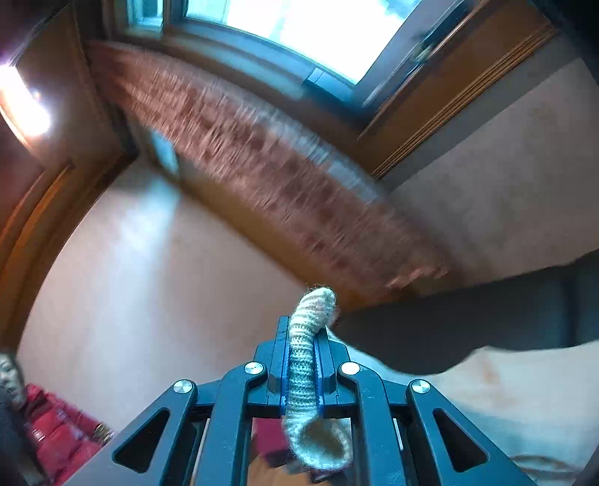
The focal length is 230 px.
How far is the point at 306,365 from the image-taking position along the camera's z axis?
0.083 m

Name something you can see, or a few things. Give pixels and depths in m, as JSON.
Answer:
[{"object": "dark leather sofa", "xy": [468, 322], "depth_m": 0.383}]

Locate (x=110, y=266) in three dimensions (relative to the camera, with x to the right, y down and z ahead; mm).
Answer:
(-1477, 89, 1365)

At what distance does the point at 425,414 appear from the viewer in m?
0.045

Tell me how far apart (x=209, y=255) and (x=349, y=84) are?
1508 mm

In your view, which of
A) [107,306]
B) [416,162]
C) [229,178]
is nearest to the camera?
[416,162]

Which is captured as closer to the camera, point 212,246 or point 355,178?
point 355,178

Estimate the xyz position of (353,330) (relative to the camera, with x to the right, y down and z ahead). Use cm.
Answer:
(21.4, 29.2, 84.1)

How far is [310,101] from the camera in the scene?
56.6 cm

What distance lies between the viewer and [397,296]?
778 mm

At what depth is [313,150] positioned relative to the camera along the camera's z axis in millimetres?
556

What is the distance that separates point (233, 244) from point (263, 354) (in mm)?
1742

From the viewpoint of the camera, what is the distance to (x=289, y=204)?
2.426 feet

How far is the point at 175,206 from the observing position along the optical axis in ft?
5.640

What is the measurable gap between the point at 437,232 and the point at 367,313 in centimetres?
40.0

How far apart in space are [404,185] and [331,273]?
44.2 centimetres

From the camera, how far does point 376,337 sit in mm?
675

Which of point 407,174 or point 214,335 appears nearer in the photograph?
point 407,174
